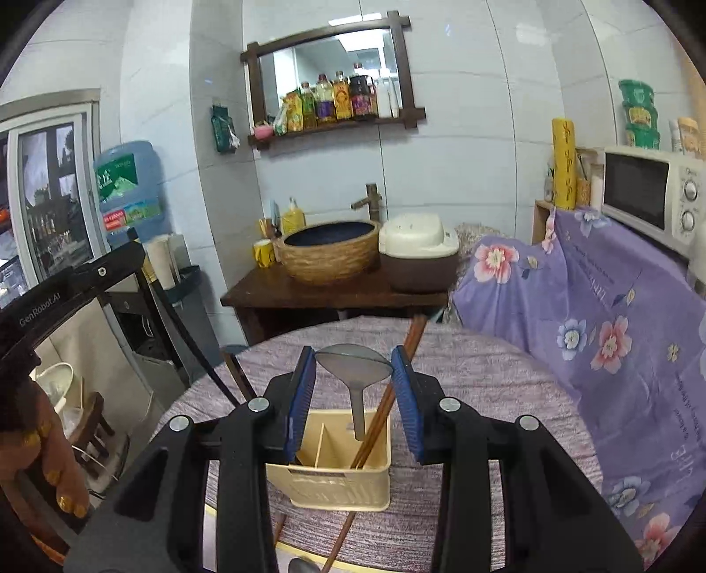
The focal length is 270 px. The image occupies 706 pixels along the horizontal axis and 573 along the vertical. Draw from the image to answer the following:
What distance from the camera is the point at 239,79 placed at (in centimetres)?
90.8

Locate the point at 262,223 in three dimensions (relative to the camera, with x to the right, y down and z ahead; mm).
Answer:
(-427, -287, 1203)

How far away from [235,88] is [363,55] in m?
0.586

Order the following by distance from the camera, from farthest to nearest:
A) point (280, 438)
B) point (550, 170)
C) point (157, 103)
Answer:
point (550, 170) > point (157, 103) > point (280, 438)

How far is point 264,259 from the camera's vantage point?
1138mm

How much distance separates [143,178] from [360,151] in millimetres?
873

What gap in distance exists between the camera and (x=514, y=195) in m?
1.001

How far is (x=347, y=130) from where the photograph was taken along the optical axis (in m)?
1.017

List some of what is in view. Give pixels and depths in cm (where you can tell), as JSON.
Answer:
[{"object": "flowered drape", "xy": [596, 309]}, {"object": "metal spoon", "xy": [355, 370], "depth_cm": 12.4}, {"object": "cream utensil holder", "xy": [329, 459], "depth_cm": 26.2}]

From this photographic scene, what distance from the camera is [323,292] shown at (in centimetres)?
86.1

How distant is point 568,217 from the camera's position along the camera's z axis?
72.2 cm

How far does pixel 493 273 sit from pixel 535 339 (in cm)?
23.5

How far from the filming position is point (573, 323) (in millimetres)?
667

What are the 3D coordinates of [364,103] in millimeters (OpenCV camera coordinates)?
(40, -679, 851)

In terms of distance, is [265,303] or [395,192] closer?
[265,303]

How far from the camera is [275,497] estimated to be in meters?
0.284

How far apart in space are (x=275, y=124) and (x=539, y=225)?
123.3 centimetres

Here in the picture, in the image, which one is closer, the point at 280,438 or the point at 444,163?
the point at 280,438
